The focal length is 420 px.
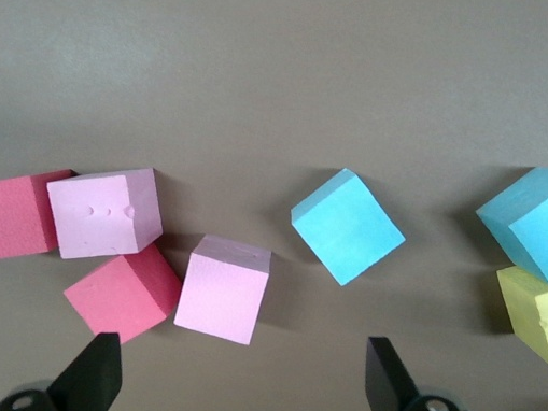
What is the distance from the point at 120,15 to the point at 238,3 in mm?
100

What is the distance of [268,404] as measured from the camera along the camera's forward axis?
39.6cm

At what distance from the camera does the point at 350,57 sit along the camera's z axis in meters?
0.339

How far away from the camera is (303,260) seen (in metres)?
0.371

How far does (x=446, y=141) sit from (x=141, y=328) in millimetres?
290

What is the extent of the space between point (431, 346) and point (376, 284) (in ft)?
0.256

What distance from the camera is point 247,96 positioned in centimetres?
34.8

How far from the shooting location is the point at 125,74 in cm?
35.0

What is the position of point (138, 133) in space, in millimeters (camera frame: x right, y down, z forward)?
(-117, -62, 358)

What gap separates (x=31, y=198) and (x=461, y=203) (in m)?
0.345

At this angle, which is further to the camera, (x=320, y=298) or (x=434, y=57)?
(x=320, y=298)

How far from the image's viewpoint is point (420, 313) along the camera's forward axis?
37.4 centimetres

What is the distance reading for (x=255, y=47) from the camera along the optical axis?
1.120ft

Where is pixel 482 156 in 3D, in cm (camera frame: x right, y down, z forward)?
(17.5, -4.1, 34.8)

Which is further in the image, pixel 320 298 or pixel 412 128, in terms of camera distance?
pixel 320 298

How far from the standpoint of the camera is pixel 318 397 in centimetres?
39.3

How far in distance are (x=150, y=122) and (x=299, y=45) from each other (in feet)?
0.464

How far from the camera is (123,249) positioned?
12.38 inches

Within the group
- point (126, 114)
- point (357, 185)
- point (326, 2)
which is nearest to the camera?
point (357, 185)

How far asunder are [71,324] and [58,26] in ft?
0.880

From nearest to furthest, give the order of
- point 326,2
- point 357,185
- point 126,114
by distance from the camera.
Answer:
point 357,185, point 326,2, point 126,114

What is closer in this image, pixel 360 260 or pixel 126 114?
pixel 360 260

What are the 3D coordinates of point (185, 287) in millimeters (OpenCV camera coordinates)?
(-66, 62, 313)
